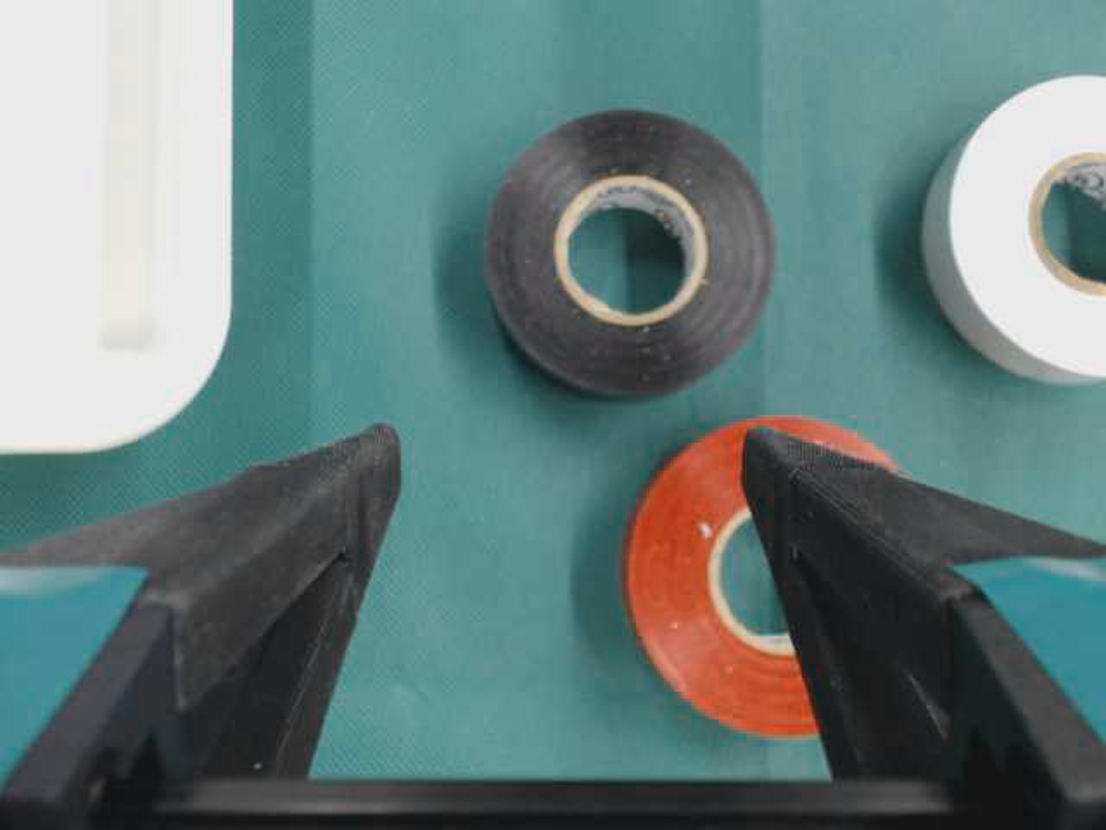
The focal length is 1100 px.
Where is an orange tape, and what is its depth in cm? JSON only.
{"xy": [738, 675], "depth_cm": 25.3}
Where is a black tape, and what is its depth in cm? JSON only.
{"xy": [600, 355], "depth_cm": 25.9}
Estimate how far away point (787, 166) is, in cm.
28.6
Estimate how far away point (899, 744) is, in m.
0.12
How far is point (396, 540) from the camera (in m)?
0.27
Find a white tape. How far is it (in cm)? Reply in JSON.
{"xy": [1034, 315], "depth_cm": 26.6}
